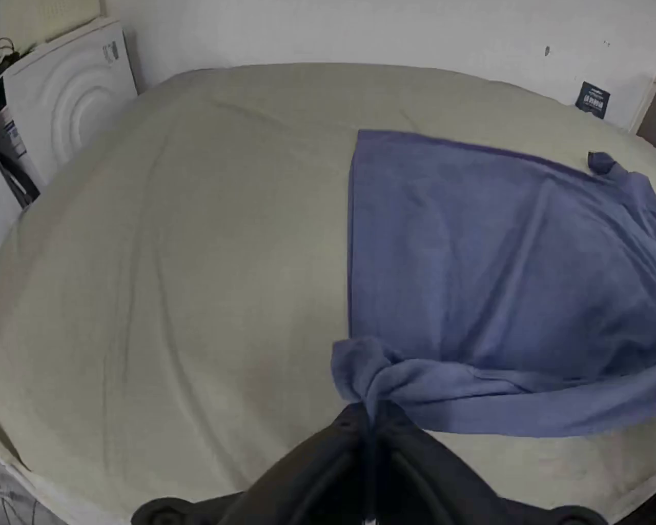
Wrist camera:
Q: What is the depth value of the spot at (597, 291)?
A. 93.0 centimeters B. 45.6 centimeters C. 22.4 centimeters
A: C
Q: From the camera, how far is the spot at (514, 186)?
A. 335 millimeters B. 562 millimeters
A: A
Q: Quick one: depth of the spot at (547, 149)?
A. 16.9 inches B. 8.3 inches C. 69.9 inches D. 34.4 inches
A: A
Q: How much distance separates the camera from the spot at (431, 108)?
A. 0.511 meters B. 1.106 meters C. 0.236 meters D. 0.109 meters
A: A
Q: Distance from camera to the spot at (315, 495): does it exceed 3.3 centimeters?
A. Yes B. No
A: A
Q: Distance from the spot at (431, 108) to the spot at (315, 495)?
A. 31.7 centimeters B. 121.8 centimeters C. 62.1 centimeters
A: C
